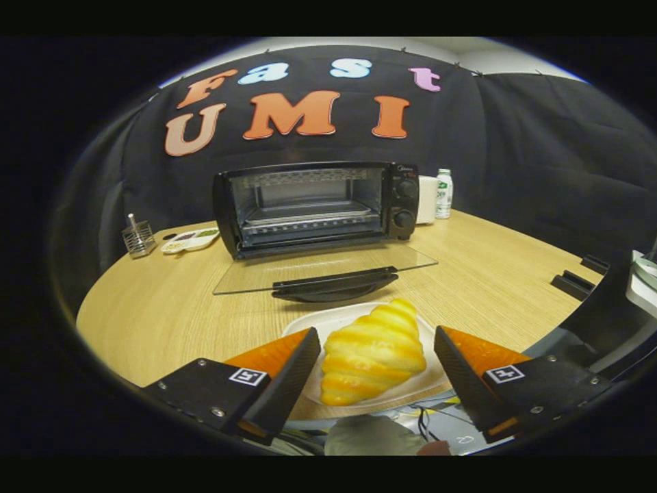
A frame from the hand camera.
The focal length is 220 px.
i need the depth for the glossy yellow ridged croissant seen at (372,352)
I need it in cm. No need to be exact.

13 centimetres

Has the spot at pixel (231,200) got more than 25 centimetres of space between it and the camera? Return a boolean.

true

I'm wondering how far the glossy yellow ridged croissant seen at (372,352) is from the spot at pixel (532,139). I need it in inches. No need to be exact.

45 inches

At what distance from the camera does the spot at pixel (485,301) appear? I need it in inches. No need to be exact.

9 inches

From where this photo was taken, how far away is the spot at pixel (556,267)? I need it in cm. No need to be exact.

28 centimetres

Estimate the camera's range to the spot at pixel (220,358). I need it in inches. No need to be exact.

7 inches

